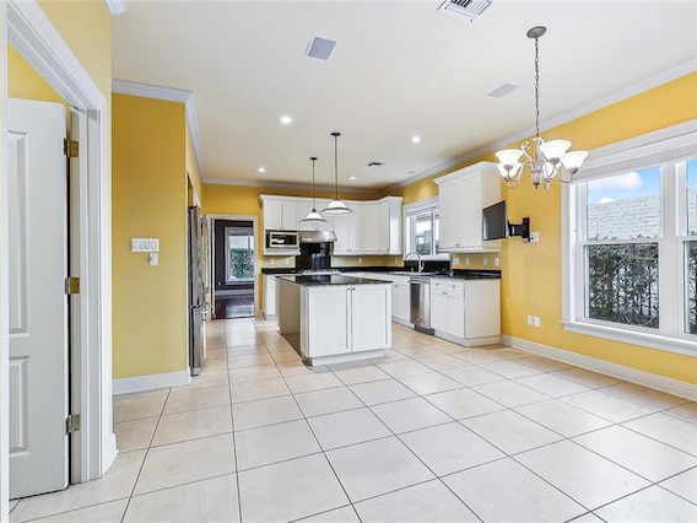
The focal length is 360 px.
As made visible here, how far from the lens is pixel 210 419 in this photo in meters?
2.74

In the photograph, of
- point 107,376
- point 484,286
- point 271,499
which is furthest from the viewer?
point 484,286

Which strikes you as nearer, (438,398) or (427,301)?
(438,398)

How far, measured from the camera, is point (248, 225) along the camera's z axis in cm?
1049

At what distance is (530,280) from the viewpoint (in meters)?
4.36

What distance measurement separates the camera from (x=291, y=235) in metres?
7.34

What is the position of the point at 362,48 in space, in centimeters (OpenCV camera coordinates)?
(11, -160, 269)

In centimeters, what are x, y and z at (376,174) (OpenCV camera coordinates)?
(55, -168, 692)

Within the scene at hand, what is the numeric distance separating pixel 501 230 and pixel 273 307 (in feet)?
14.6

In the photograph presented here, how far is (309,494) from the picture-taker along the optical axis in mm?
1837

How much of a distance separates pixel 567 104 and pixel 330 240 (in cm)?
485

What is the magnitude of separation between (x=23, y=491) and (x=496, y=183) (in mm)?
5185

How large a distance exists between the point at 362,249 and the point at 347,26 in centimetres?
570

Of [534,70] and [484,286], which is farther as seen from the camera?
[484,286]

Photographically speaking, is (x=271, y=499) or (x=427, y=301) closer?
(x=271, y=499)

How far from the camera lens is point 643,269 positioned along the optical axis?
3.31 meters

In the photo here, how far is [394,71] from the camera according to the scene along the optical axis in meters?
3.03

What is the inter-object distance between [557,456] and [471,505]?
76cm

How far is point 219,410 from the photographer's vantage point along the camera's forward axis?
9.49 feet

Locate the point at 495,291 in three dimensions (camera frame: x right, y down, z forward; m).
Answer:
(2.02, 0.41, 4.82)

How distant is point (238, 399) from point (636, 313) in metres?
3.83

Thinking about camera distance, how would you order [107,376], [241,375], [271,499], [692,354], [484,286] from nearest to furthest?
[271,499] → [107,376] → [692,354] → [241,375] → [484,286]

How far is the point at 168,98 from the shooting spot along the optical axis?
345cm
